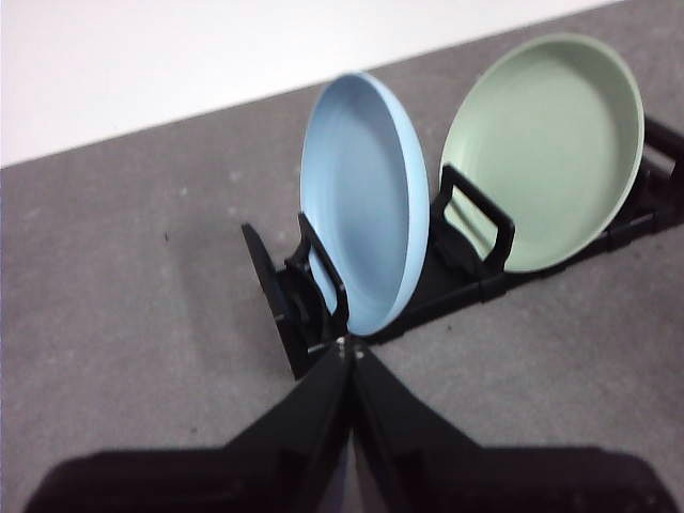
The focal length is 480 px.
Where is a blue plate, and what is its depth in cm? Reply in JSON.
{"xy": [363, 204], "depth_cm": 40.2}
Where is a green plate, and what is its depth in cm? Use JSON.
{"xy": [545, 150], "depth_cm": 43.1}
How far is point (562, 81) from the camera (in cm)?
41.4
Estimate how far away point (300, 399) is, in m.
0.095
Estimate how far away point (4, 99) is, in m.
0.648
